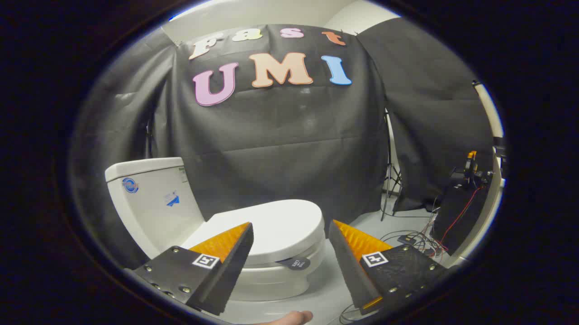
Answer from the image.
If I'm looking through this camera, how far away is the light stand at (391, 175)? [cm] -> About 107.1 cm.
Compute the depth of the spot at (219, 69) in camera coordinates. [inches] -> About 25.6 in.
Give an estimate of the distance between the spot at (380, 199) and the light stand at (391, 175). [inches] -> About 10.5 in.
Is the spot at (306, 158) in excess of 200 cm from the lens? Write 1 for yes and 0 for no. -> 0
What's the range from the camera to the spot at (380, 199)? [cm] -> About 103.4 cm.
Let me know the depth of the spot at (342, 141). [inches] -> About 31.3 in.
